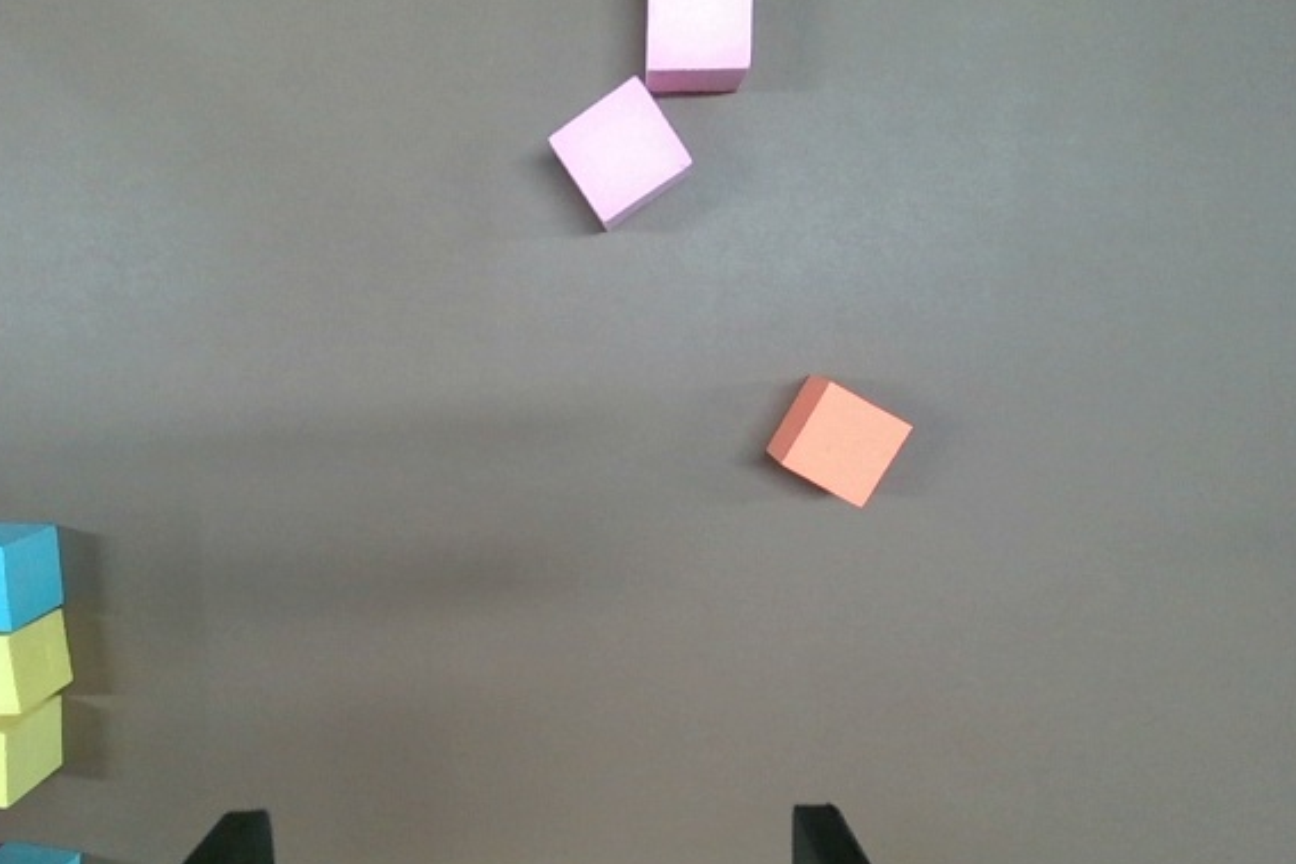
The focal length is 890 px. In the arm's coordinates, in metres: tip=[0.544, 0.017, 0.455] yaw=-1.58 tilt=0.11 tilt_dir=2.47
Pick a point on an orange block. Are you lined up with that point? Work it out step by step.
Orange block: pixel (833, 438)
Going straight down, the gripper lands at: (618, 448)
Gap right in the picture ≈ 0.134 m
Gap up in the picture ≈ 0.015 m
Picture right, in the arm's axes = (cos(yaw), sin(yaw)) = (cos(-1.58), sin(-1.58)) = (-0.009, -1.000)
Picture up, in the arm's axes = (-sin(yaw), cos(yaw)) = (1.000, -0.009)
Move = gap right × picture right + gap up × picture up = 0.134 × (-0.009, -1.000) + 0.015 × (1.000, -0.009) = (0.014, -0.134) m
Target = tip + move = (0.544, 0.017) + (0.014, -0.134) = (0.558, -0.117) m
Distance to move = √(0.014² + (-0.134)²) = 0.135 m
Lined up (within 0.02 m)? 0.135 ≥ 0.02, so no
